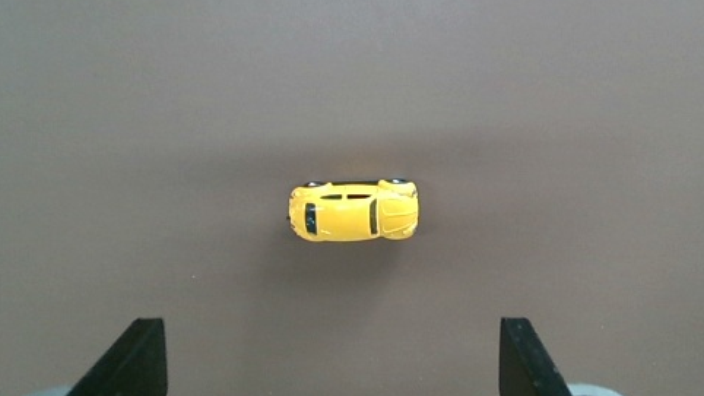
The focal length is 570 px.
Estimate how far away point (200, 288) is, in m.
0.48
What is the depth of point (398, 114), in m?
0.47
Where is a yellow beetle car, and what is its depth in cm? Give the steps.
Pixel: (354, 211)
Edge pixels: (288, 212), (418, 208)
Size in the image = sqrt((418 - 288)**2 + (212 - 208)**2) = 130 px
Real size ~ 10.4 cm
Distance = focal length * real size / size in the image = 570 * 10.4 / 130 = 45.6 cm
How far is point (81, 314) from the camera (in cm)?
48.6
